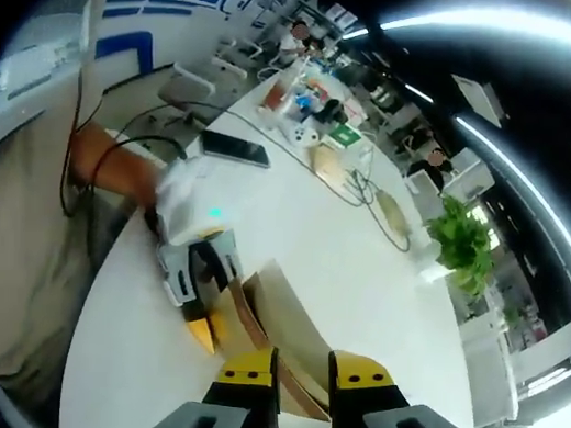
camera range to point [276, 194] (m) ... 0.49
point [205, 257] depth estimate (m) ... 0.26
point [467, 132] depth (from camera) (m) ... 3.88
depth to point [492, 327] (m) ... 1.70
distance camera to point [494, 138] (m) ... 2.93
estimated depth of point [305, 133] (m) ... 0.70
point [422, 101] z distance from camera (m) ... 4.74
